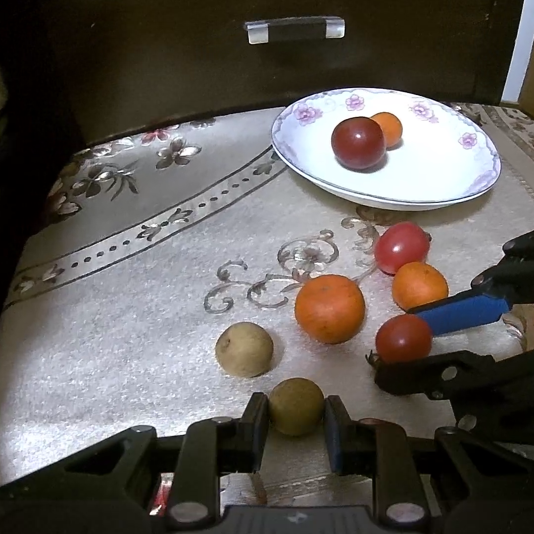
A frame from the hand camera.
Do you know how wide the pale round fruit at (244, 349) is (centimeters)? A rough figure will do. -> It's about 3 centimeters across.
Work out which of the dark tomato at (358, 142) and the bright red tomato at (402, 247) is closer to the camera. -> The bright red tomato, by the look of it.
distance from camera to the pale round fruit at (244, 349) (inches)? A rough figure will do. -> Somewhere near 6 inches.
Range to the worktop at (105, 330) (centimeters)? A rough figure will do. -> Maybe 19 centimeters.
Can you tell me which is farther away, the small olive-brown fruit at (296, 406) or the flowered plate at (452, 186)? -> The flowered plate.
